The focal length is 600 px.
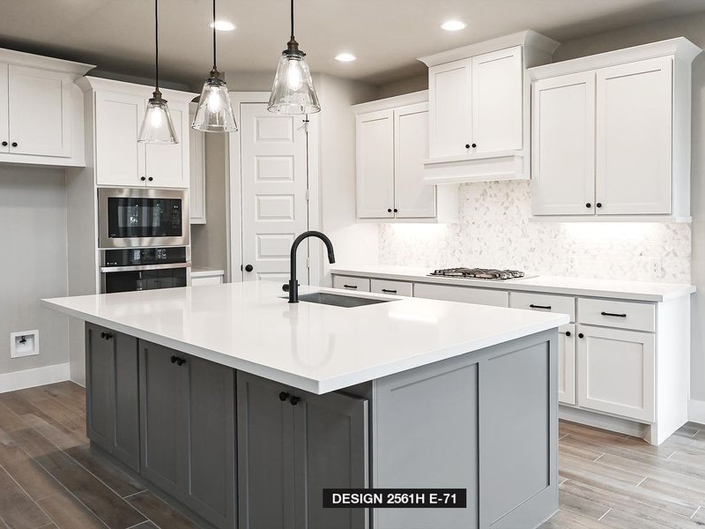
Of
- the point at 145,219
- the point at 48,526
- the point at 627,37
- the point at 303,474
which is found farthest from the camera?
the point at 145,219

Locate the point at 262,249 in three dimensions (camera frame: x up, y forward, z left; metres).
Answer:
(0.13, 5.28, 0.78)

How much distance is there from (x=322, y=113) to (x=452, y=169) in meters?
1.41

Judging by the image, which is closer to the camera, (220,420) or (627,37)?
(220,420)

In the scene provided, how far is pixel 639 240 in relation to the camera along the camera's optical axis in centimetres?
387

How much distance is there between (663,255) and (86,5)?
3927 millimetres

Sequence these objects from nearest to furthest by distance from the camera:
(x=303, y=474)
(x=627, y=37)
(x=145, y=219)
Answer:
(x=303, y=474)
(x=627, y=37)
(x=145, y=219)

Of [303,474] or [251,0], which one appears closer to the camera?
[303,474]

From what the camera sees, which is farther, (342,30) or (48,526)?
(342,30)

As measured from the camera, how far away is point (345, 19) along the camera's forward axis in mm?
3931

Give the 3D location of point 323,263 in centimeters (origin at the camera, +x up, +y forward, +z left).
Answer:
(1, 534, 25)

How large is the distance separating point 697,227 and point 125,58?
444cm

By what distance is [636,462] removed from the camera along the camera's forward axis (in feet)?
10.2

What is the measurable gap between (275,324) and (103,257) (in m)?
2.81

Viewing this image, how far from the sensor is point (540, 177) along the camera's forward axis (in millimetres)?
4063

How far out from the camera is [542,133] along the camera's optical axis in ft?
13.2

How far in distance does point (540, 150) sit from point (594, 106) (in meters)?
0.46

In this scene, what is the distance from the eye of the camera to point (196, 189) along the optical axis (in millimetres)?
5491

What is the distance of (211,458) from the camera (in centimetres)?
237

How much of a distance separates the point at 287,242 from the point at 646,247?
2896 millimetres

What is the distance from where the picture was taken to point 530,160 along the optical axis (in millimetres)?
4122

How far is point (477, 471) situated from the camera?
6.92 feet

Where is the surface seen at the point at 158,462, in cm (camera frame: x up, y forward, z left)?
(-88, 273, 86)
